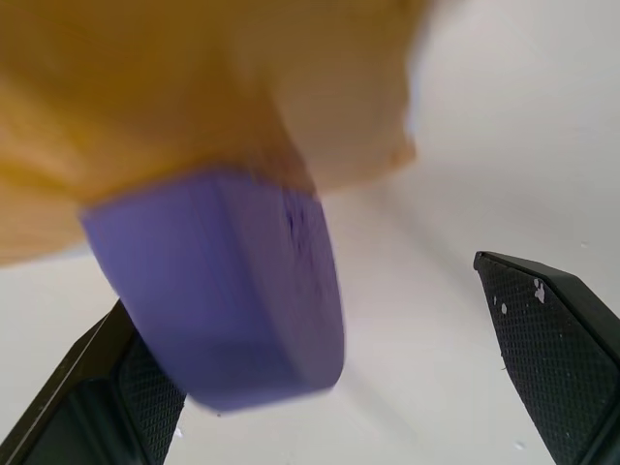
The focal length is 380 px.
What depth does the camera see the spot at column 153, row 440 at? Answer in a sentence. The range from the camera to the spot at column 153, row 440 is 70 mm.
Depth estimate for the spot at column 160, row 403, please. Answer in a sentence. The spot at column 160, row 403 appears at a camera distance of 71 mm.
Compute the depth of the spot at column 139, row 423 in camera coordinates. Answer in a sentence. The depth of the spot at column 139, row 423 is 66 mm.
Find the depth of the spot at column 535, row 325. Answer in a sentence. The camera's distance to the spot at column 535, row 325 comes out to 78 mm.
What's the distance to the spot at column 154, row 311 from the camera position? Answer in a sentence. The camera's distance to the spot at column 154, row 311 comes out to 63 mm.
